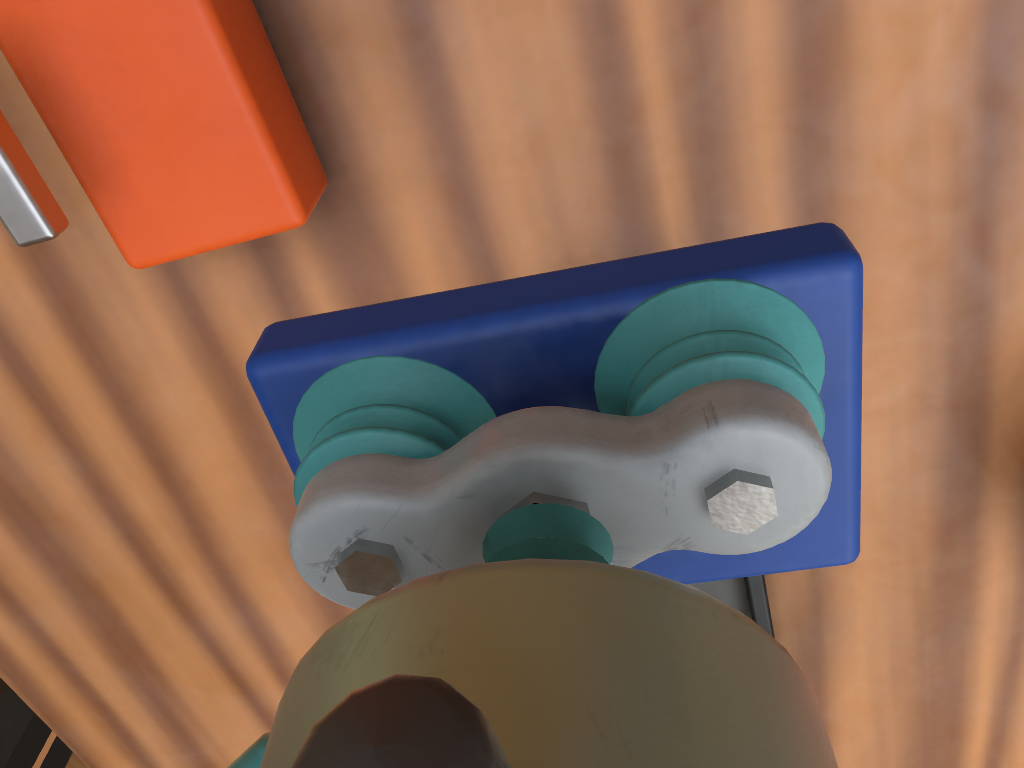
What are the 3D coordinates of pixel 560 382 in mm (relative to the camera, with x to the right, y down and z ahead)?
(7, 0, 124)

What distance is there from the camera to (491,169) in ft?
0.890

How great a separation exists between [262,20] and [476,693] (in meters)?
0.240

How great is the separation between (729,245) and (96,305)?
258 millimetres

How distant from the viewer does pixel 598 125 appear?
26.2cm

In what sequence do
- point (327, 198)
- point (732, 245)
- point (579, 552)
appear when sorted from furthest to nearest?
point (327, 198), point (732, 245), point (579, 552)

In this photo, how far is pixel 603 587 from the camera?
66mm

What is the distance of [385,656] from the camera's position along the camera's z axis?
2.52 inches

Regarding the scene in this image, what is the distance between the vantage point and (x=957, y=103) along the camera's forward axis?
0.255m

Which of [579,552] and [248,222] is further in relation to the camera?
[248,222]

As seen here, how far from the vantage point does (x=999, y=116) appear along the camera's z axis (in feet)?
0.841

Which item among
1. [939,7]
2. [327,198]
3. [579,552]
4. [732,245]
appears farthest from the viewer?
[327,198]

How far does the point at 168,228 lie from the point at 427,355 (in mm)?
160

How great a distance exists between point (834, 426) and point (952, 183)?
183mm

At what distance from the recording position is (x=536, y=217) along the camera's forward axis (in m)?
0.280

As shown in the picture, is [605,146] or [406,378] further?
[605,146]

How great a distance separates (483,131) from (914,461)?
21.1cm

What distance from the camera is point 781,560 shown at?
143mm

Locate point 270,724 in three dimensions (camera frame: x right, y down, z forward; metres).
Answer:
(-0.128, 0.180, 0.446)

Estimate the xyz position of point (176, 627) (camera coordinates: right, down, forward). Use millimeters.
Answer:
(-161, 117, 404)

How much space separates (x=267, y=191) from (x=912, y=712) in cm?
39.1

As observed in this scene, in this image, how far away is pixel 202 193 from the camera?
0.794ft

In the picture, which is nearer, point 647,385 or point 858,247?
point 647,385
